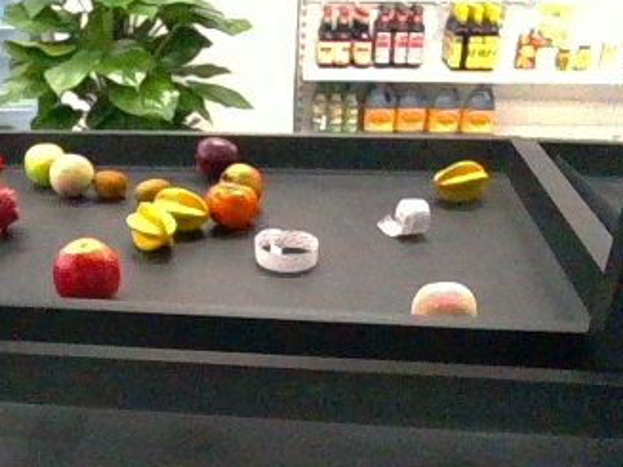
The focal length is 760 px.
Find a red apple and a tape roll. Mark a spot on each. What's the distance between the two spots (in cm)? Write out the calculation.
Red apple: pixel (84, 265), depth ≈ 103.5 cm
Tape roll: pixel (282, 252), depth ≈ 116.4 cm
Gap across the image ≈ 28.3 cm
Depth gap = 116.4 - 103.5 = 12.9 cm
Straight-line distance = √(gap across the image² + depth gap²) = √(28.3² + 12.9²) = 31.1 cm
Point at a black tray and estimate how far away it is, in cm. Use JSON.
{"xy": [517, 246], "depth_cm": 119.2}
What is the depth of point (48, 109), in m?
2.358
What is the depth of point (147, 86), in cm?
225.6
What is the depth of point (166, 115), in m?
2.235
